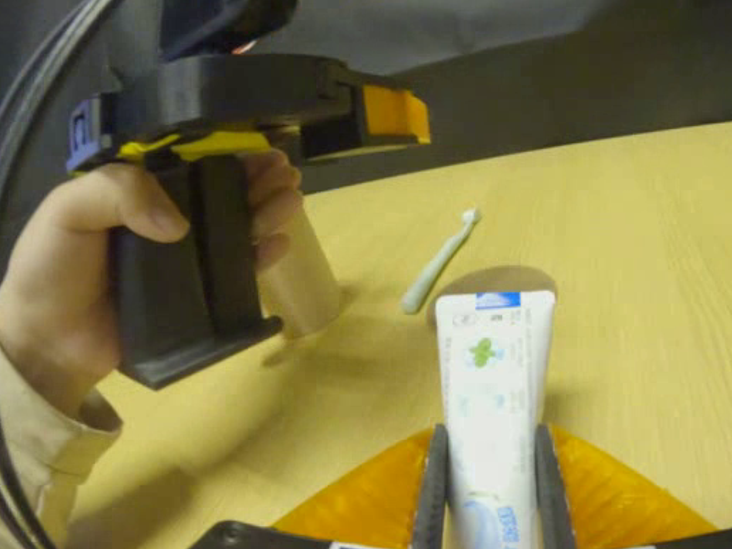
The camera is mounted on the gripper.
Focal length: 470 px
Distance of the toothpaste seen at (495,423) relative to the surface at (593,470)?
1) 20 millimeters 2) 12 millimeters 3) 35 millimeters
3) 35 millimeters
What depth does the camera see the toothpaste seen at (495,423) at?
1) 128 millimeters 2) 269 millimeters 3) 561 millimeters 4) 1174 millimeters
1) 128 millimeters
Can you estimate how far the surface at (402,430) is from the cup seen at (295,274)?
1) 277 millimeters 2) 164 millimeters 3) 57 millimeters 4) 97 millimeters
2) 164 millimeters
